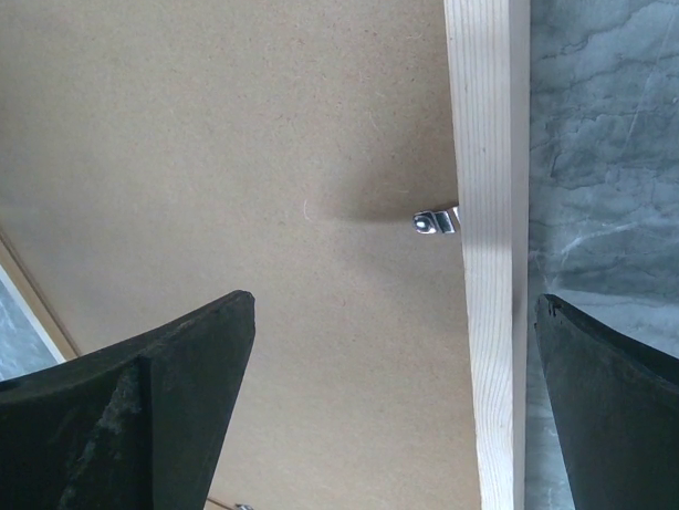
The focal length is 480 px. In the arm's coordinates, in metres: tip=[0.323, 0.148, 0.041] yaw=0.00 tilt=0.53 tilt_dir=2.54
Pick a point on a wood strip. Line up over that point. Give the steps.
Wood strip: at (486, 1)
Where the gripper would land: (428, 258)
Offset right in the picture: about 0.018 m
Offset up in the picture: about 0.084 m
Picture right, in the arm's axes = (cos(yaw), sin(yaw)) = (cos(0.00), sin(0.00)) = (1.000, 0.000)
Picture up, in the arm's axes = (-sin(yaw), cos(yaw)) = (0.000, 1.000)
Move = offset right * picture right + offset up * picture up = 0.018 * (1.000, 0.000) + 0.084 * (0.000, 1.000) = (0.018, 0.084) m
New position = tip + move = (0.323, 0.148) + (0.018, 0.084) = (0.341, 0.232) m
Distance to move = sqrt(0.018^2 + 0.084^2) = 0.086 m
Lined up already (within 0.02 m)? 0.086 >= 0.02, so no
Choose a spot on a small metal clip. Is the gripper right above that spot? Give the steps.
Small metal clip: at (439, 221)
Where the gripper would land: (428, 258)
Offset right in the picture: about 0.004 m
Offset up in the picture: about 0.017 m
Picture right, in the arm's axes = (cos(yaw), sin(yaw)) = (cos(0.00), sin(0.00)) = (1.000, 0.000)
Picture up, in the arm's axes = (-sin(yaw), cos(yaw)) = (0.000, 1.000)
Move = offset right * picture right + offset up * picture up = 0.004 * (1.000, 0.000) + 0.017 * (0.000, 1.000) = (0.004, 0.017) m
New position = tip + move = (0.323, 0.148) + (0.004, 0.017) = (0.327, 0.165) m
Distance to move = sqrt(0.004^2 + 0.017^2) = 0.017 m
Lined up (within 0.02 m)? 0.017 < 0.02, so yes
